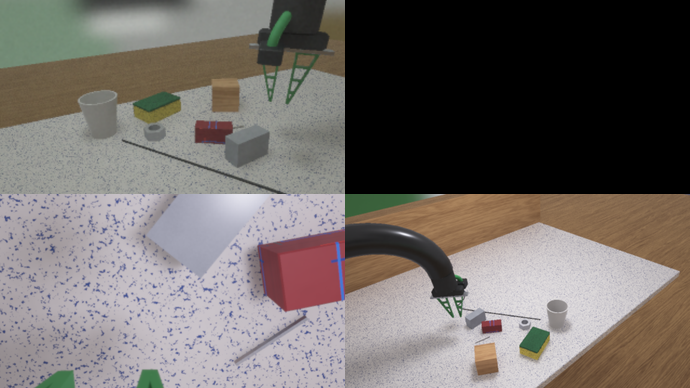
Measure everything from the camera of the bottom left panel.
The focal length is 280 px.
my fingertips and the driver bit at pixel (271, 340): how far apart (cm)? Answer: 11.5 cm
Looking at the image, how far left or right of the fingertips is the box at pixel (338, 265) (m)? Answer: right by 0.098 m
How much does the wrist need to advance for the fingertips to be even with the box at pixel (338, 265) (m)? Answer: 0.055 m
